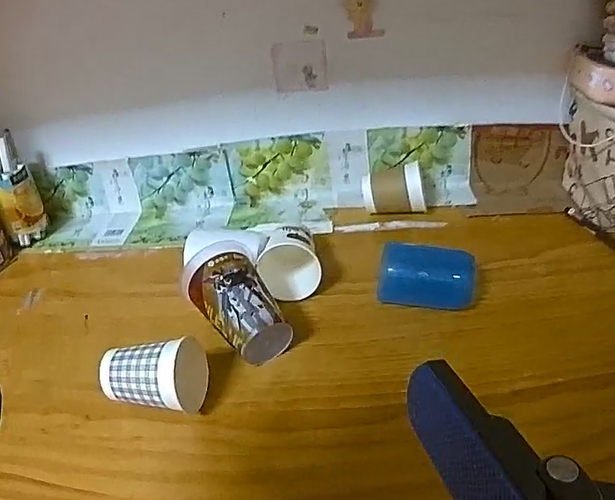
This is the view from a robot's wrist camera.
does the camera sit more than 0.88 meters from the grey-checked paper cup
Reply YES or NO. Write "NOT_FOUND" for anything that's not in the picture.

NO

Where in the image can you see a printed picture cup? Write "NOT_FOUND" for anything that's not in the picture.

<238, 303>

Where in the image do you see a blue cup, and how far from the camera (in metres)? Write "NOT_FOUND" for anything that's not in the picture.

<426, 276>, 0.495 meters

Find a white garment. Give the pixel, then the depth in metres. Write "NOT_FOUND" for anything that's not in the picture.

NOT_FOUND

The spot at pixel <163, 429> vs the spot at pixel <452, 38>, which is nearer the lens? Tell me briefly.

Closer: the spot at pixel <163, 429>

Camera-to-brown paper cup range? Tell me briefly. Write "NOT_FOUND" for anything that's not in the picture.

Estimated at 0.645 meters.

